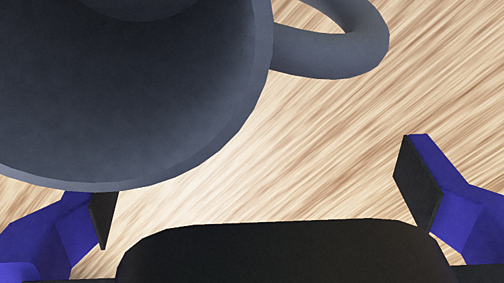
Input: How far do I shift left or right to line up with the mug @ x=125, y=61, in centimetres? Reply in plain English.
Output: The side offset from the fingertips to the mug @ x=125, y=61 works out to 4.1 centimetres to the left.
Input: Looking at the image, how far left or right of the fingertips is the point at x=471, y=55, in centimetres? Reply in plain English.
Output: Lining my fingers up with the point at x=471, y=55 takes a sideways move of 9.3 centimetres to the right.
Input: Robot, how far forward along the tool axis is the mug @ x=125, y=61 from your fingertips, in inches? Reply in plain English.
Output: To be level with the mug @ x=125, y=61, the gripper must still advance 0.7 inches.
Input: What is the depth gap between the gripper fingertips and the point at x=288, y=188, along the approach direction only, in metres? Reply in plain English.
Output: The point at x=288, y=188 lies ahead of the gripper tips, along the gripper axis, by 0.056 metres.
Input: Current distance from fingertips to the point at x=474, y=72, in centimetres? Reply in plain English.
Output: The separation between the fingertips and the point at x=474, y=72 measures 11.2 centimetres.
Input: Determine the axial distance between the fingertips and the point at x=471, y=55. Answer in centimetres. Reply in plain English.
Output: Projected onto the approach axis, the distance from the fingertips to the point at x=471, y=55 comes to 5.4 centimetres.
